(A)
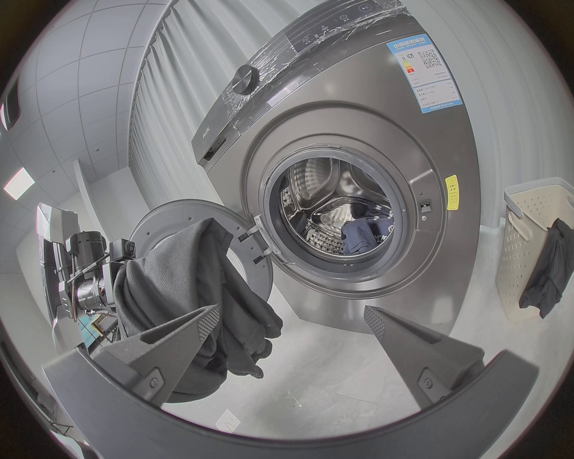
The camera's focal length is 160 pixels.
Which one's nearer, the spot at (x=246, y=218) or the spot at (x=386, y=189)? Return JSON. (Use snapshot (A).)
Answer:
{"result": "spot at (x=386, y=189)"}
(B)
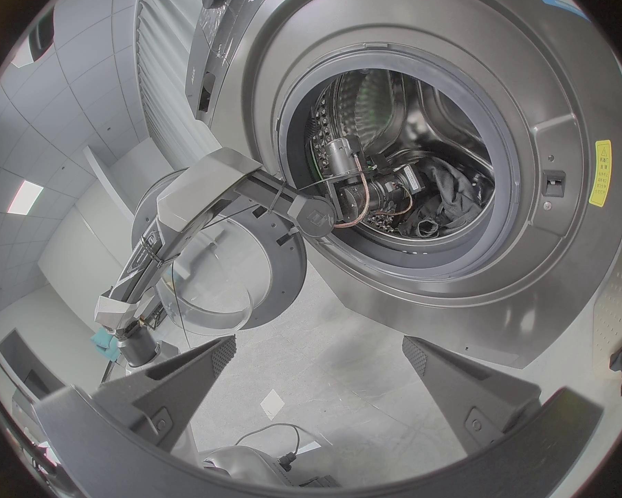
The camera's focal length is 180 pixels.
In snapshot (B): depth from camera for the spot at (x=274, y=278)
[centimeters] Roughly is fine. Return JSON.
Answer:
{"result_cm": 42}
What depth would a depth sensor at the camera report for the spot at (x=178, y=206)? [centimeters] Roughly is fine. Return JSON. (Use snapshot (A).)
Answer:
{"result_cm": 34}
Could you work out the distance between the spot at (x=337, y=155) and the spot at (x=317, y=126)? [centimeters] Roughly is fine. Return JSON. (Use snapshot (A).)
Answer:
{"result_cm": 6}
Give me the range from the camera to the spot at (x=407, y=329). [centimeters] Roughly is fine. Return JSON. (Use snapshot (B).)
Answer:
{"result_cm": 43}
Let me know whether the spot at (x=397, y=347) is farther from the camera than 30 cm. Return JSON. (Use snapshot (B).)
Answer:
{"result": true}
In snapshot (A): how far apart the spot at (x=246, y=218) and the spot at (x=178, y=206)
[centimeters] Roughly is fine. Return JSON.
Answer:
{"result_cm": 19}
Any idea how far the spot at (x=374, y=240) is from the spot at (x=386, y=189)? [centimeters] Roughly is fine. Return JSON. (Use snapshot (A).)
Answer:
{"result_cm": 27}
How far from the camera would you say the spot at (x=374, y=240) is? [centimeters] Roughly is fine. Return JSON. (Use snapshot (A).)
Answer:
{"result_cm": 44}
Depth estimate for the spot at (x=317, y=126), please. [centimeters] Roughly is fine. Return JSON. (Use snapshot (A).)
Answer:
{"result_cm": 23}
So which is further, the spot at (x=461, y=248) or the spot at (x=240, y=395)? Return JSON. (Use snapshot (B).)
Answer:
{"result": "spot at (x=240, y=395)"}
